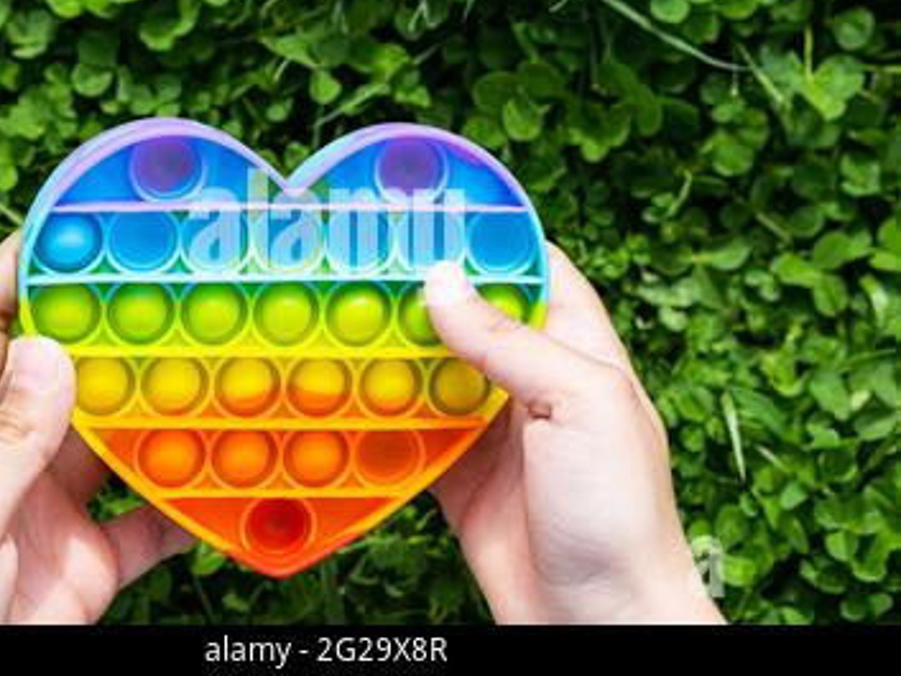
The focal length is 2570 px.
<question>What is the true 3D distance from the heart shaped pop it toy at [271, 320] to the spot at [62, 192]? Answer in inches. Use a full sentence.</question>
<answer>Straight-line distance, the heart shaped pop it toy at [271, 320] to the spot at [62, 192]: 2.5 in.</answer>
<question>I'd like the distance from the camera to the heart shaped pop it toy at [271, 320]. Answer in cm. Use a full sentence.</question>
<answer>In camera coordinates, the heart shaped pop it toy at [271, 320] has a depth of 65.8 cm.</answer>
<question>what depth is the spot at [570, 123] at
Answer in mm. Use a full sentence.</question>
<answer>The camera sees the spot at [570, 123] at a depth of 787 mm.</answer>
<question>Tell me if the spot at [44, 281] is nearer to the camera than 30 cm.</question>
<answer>nope</answer>
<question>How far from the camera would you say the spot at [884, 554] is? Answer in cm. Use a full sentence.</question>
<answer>The distance between the lens and the spot at [884, 554] is 77.0 cm.</answer>
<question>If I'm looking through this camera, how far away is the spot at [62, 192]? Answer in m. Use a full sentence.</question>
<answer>The z-distance from the camera to the spot at [62, 192] is 0.644 m.</answer>
